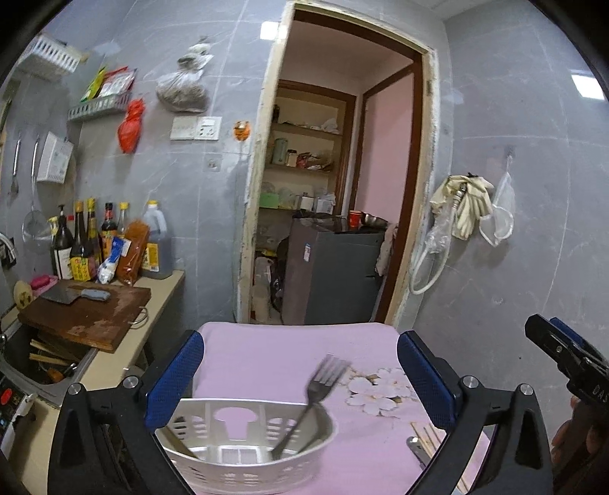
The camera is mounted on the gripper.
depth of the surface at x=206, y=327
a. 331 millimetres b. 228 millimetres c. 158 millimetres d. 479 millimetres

d

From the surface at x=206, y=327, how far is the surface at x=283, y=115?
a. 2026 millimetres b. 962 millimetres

a

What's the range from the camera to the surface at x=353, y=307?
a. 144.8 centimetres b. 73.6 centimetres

a

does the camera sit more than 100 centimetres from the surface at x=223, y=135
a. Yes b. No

b

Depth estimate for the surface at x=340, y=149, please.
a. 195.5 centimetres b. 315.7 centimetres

a

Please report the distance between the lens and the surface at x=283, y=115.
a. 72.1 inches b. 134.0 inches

a

